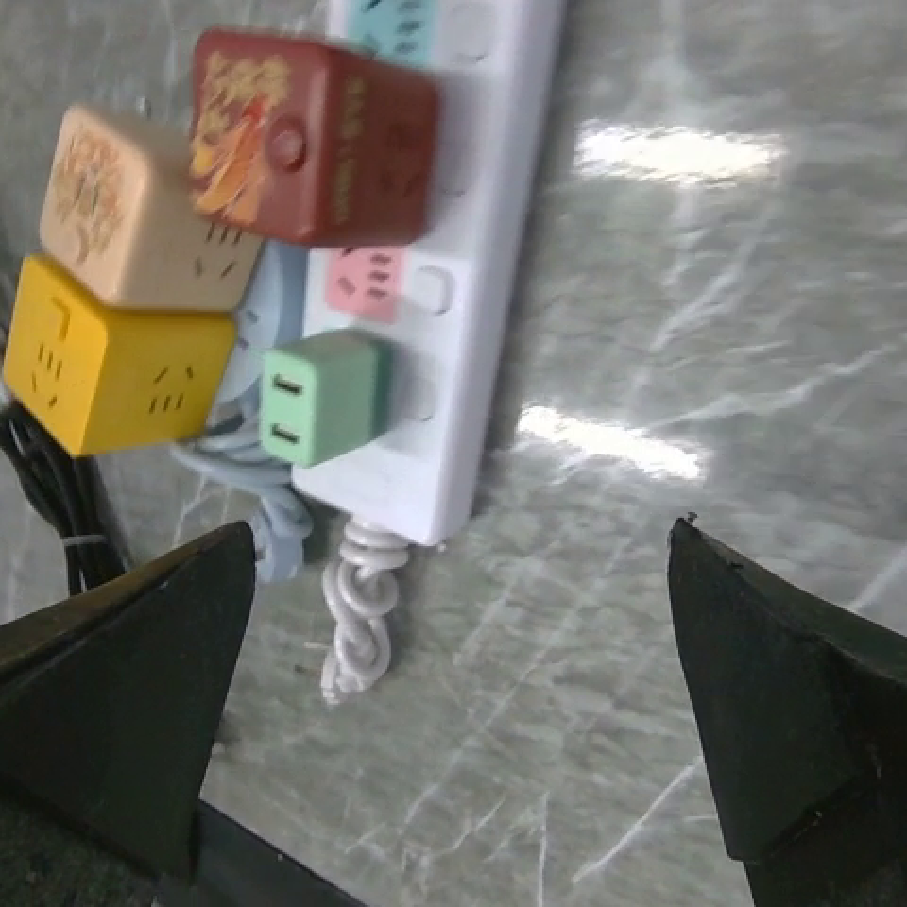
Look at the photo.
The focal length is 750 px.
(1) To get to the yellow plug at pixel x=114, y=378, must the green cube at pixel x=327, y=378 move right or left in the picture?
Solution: Left
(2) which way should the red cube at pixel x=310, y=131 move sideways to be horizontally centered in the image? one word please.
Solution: Right
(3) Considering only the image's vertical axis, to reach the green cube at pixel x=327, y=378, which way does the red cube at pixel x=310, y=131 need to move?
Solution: Down
